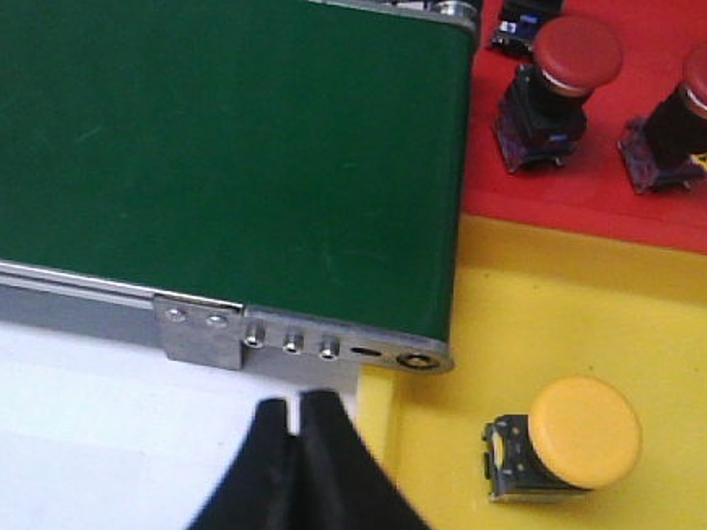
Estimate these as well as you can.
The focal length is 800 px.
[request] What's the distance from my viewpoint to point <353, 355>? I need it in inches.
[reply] I'd estimate 12.1 inches.
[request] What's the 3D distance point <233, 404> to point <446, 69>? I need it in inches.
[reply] The distance is about 6.8 inches.
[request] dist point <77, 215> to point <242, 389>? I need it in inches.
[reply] Best guess: 4.2 inches.
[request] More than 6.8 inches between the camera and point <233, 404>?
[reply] Yes
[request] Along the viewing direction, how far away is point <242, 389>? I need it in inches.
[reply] Roughly 13.8 inches.
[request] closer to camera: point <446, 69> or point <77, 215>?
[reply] Looks like point <77, 215>.
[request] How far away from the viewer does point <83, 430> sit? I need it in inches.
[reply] About 13.2 inches from the camera.
